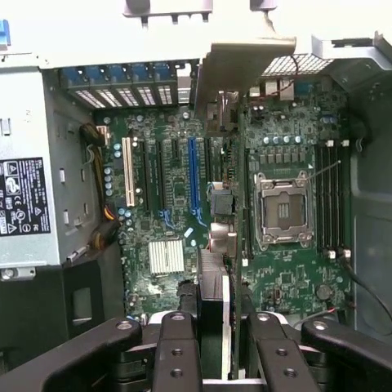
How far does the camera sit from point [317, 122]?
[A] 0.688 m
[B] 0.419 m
[B]
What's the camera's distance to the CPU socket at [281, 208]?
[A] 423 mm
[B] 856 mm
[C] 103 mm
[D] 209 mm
[A]
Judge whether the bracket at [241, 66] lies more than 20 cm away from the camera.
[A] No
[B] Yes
[A]
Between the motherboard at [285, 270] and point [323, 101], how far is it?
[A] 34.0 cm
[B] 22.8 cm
[B]
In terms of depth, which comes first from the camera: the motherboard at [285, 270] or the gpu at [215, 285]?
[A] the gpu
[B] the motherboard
[A]
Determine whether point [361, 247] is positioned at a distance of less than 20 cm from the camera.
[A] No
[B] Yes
[A]
